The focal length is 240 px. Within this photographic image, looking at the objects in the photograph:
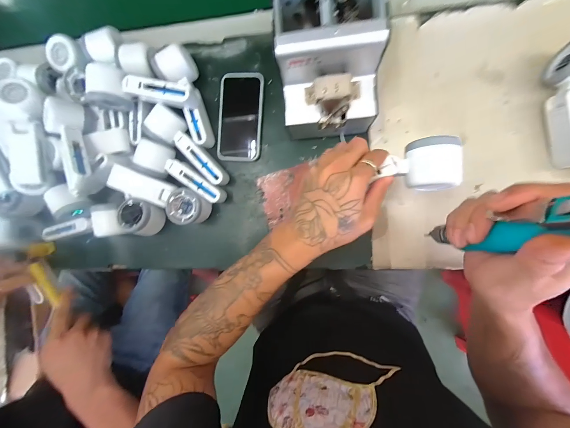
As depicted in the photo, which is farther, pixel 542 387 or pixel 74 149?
pixel 74 149

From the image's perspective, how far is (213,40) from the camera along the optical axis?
0.43 meters

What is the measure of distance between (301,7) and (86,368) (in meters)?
0.63

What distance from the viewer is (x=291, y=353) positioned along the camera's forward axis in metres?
0.36

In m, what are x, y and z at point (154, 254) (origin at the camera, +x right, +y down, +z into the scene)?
(-0.247, 0.077, 0.459)

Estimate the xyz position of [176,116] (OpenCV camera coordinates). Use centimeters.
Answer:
(-18.0, -16.2, 40.2)

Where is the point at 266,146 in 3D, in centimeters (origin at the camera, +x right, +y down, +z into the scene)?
(-3.2, -11.8, 42.8)

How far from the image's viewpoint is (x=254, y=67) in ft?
1.44

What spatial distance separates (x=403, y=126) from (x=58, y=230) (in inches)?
24.39

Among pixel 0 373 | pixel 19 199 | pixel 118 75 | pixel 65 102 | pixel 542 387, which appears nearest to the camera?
pixel 542 387

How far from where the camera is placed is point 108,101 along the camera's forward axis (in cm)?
39.2

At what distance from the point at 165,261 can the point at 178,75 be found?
33.0cm

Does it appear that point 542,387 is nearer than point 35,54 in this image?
Yes

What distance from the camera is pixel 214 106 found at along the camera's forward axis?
0.44 metres

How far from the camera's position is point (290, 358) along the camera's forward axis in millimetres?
359

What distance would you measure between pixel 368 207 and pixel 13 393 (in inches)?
50.34

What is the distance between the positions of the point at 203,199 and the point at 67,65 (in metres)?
0.34

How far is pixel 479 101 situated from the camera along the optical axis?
38.5cm

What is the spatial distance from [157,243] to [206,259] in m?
0.09

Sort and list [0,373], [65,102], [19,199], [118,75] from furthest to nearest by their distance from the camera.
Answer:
[0,373], [19,199], [65,102], [118,75]

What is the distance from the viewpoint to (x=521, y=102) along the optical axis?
1.209 feet

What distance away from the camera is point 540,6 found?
0.35 meters
